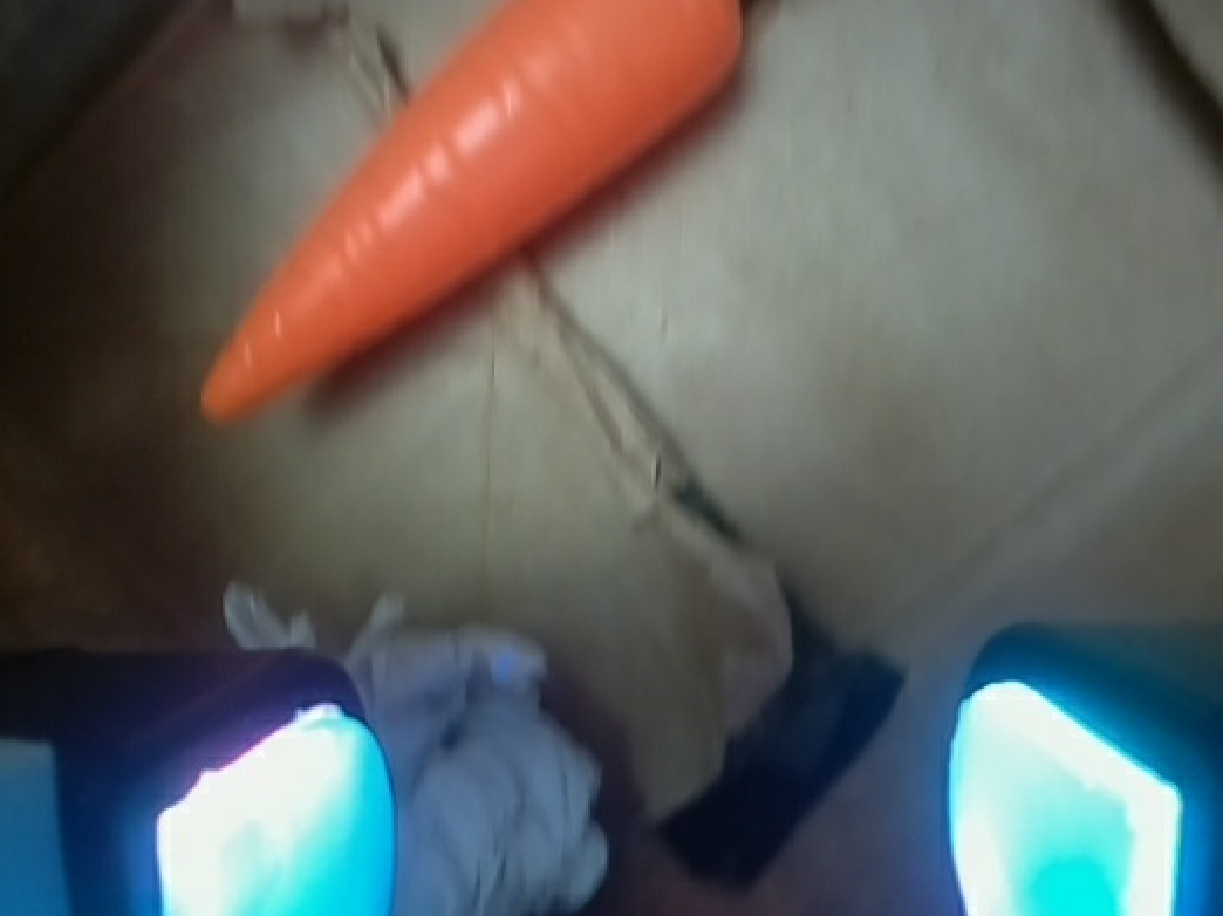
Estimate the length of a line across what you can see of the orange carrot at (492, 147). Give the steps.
Real span: about 2.4 cm
Edge pixels: (435, 80), (553, 219)
Span in the image = sqrt((553 - 435)^2 + (219 - 80)^2) = 182 px
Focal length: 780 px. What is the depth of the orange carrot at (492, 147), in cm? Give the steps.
Depth = focal length * real span / span in the image = 780 * 2.4 / 182 = 10.3 cm
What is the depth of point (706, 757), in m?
0.125
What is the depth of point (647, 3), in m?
0.101
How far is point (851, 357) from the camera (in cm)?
12.8
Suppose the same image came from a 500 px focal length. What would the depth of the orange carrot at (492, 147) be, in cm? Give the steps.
Depth = focal length * real span / span in the image = 500 * 2.4 / 182 = 6.6 cm
